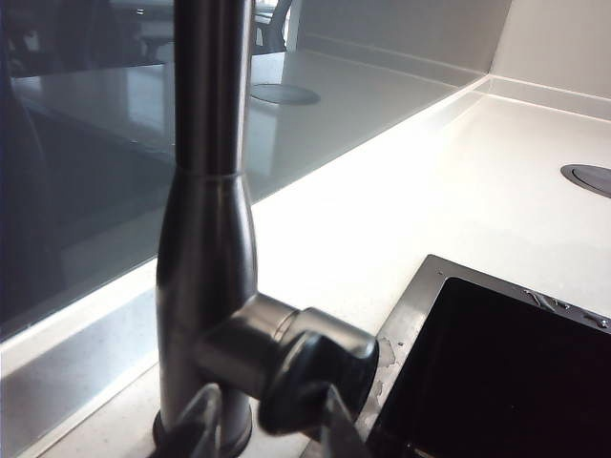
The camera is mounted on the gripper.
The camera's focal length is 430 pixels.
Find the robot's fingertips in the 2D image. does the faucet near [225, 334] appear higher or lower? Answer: The faucet near [225, 334] is higher in the 2D image.
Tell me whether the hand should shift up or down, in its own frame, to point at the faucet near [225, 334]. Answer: Go down.
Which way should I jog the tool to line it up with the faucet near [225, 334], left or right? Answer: Easy: left.
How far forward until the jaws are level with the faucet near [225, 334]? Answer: Something like 62 millimetres.
